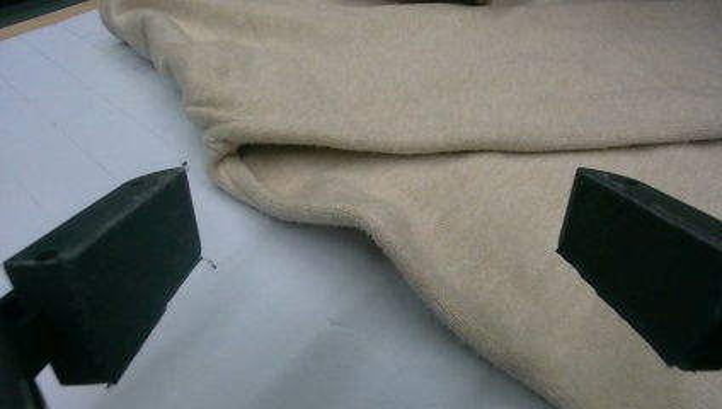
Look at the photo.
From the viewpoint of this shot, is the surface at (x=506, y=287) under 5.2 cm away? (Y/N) N
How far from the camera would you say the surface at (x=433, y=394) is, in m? approximately 0.108 m
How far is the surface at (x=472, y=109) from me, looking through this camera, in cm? approximately 18.1 cm
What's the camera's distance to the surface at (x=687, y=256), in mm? approximately 58 mm
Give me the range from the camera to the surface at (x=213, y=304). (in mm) approximately 131 mm
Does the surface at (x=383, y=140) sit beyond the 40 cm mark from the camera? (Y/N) N
